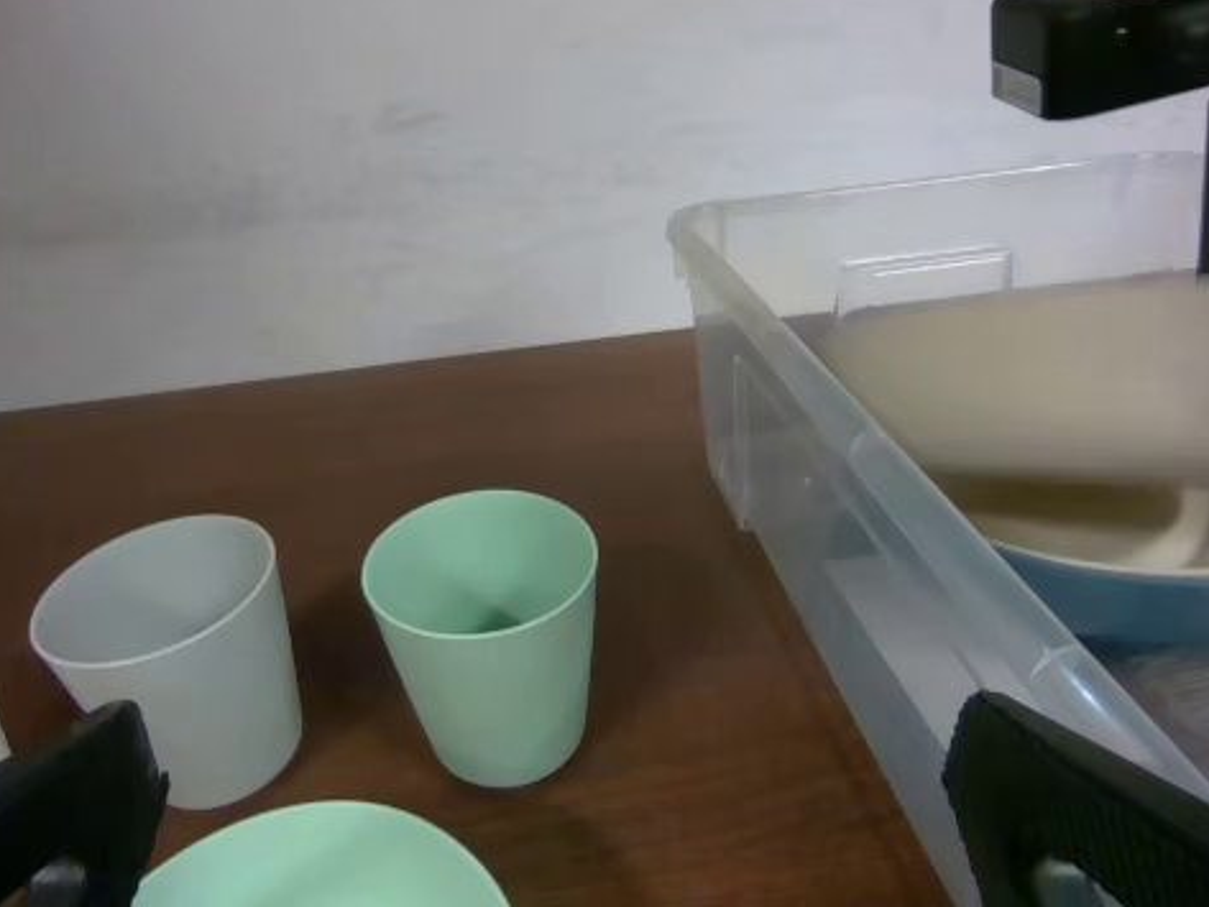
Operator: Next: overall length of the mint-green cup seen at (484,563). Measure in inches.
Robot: 4.0 inches
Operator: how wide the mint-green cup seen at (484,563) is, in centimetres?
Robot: 6.5 centimetres
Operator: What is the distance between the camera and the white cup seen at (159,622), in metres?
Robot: 0.311 metres
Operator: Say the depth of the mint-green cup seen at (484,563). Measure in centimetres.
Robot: 31.5 centimetres
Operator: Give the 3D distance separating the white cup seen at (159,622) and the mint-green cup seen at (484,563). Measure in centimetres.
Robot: 12.4 centimetres
